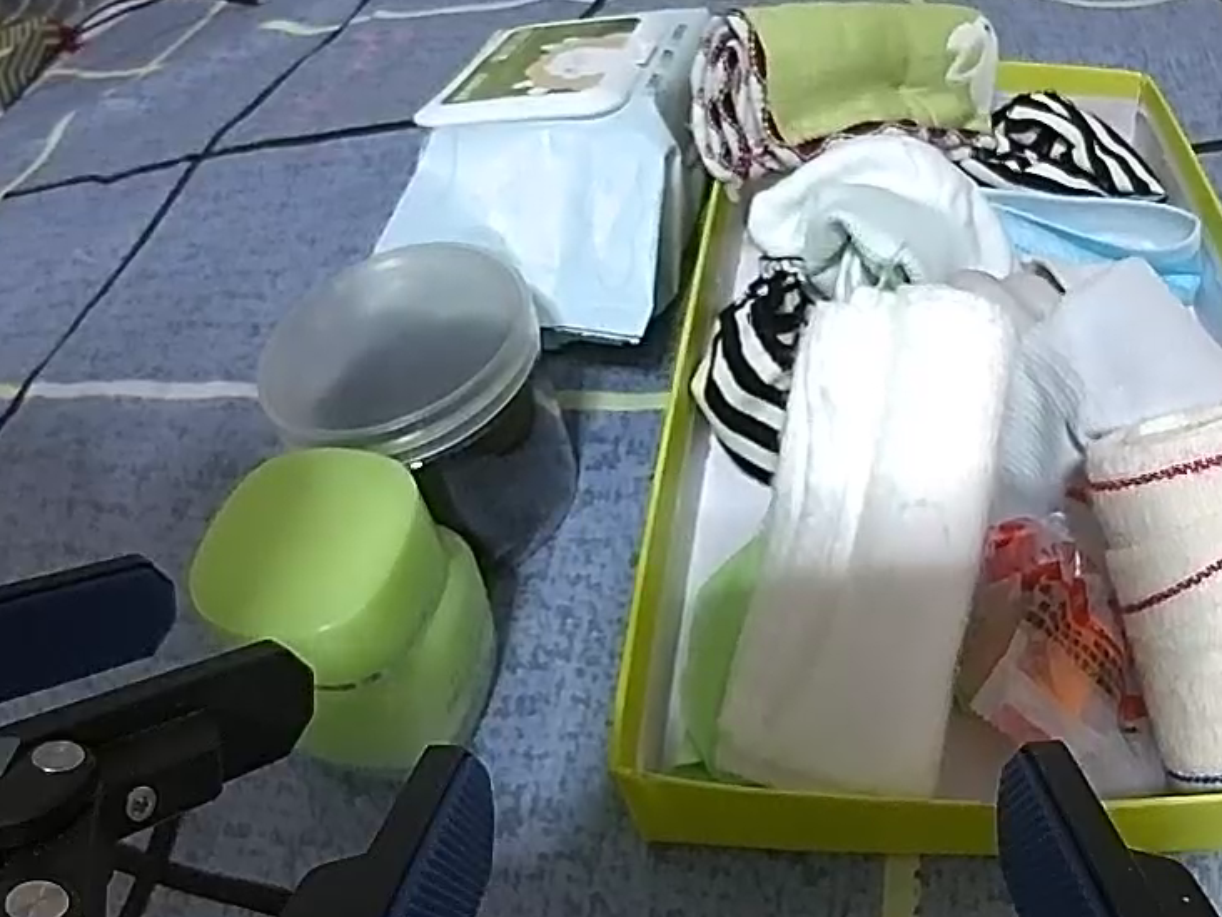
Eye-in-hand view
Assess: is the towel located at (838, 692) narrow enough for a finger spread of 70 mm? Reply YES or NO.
YES
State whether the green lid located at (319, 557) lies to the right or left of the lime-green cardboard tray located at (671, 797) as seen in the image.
left
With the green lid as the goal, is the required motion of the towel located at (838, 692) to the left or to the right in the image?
left
